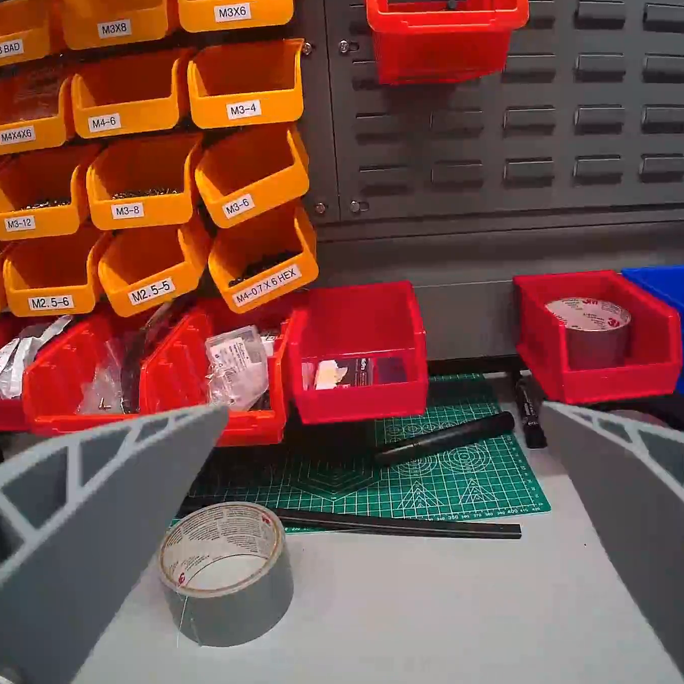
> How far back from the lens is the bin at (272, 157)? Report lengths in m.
0.455 metres
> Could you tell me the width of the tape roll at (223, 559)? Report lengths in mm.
82 millimetres
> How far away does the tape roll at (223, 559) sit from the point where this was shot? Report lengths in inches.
13.7 inches
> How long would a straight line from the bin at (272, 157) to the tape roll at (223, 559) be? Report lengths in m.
0.343 metres
